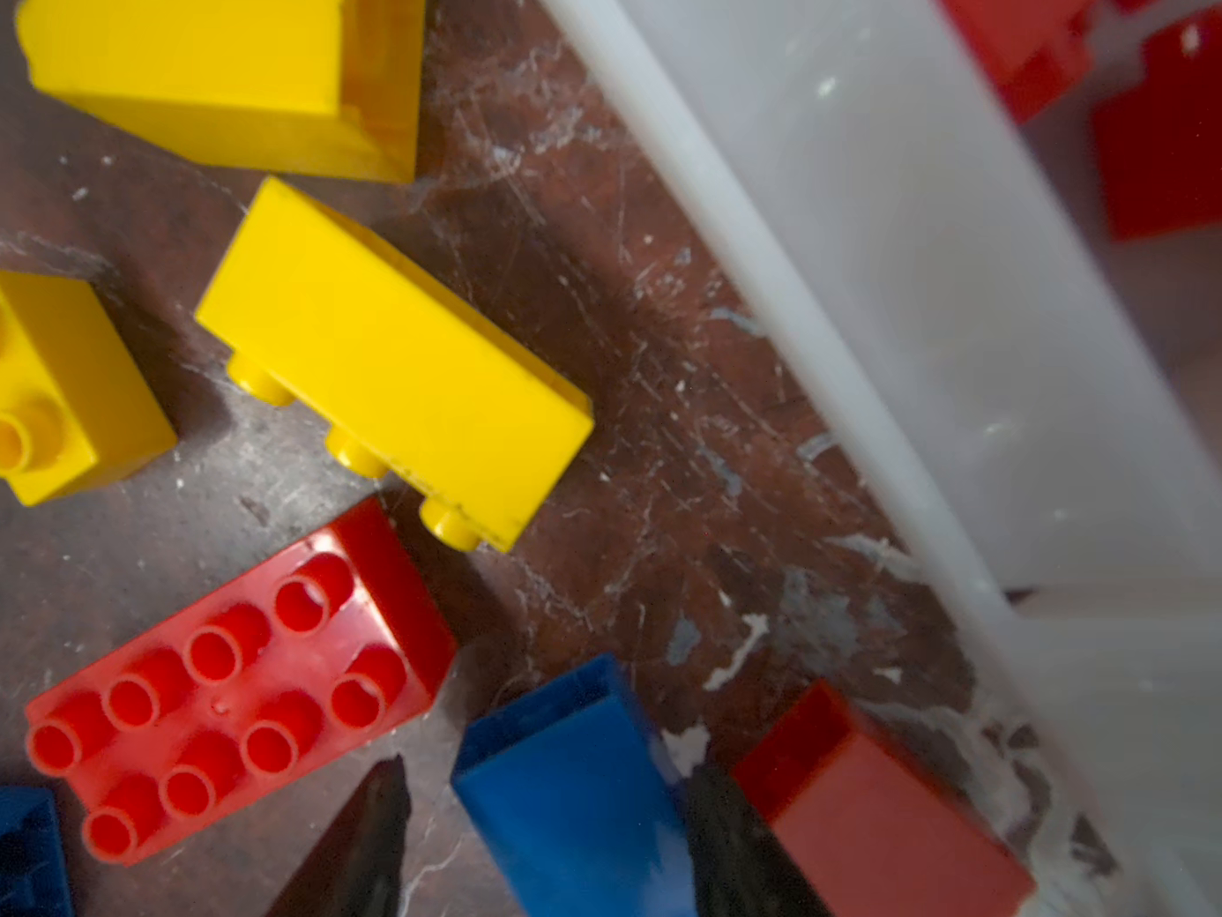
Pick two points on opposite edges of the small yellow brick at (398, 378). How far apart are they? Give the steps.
Real span ≈ 4.8 cm
Edges: (229, 249), (548, 493)
Span in pixels = √((548 - 229)² + (493 - 249)²) = 402 px
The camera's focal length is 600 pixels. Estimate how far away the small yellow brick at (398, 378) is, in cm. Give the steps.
Depth = focal length · real span / span in pixels = 600 · 4.8 / 402 = 7.2 cm
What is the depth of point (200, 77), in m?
0.07
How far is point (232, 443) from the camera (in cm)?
11.0
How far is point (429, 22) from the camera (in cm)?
9.7
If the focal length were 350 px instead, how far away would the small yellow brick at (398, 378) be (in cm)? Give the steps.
Depth = focal length · real span / span in pixels = 350 · 4.8 / 402 = 4.2 cm
